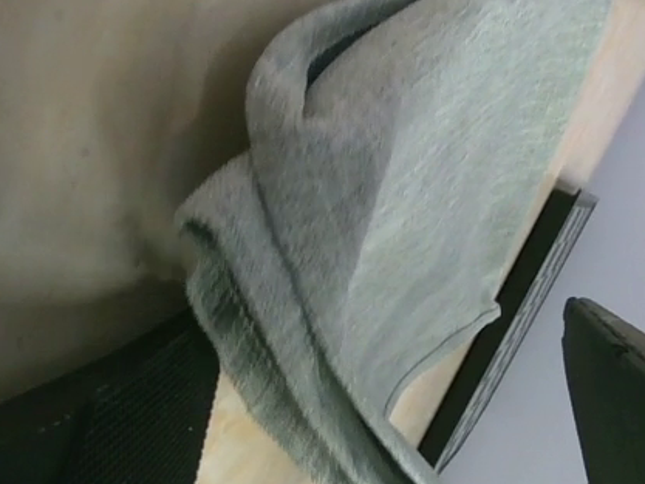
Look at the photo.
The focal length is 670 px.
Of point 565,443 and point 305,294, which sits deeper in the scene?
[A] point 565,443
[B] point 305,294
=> A
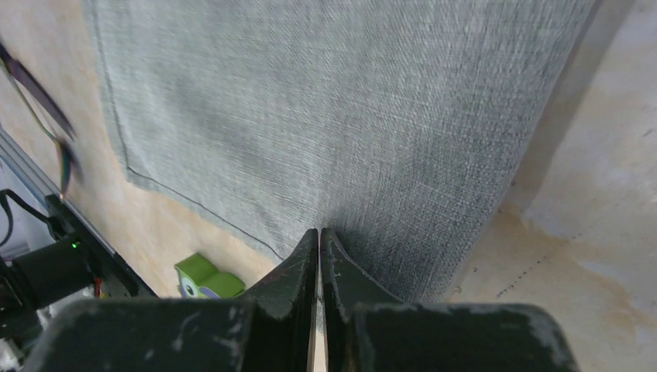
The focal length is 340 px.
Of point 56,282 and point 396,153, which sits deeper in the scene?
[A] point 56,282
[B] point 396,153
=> A
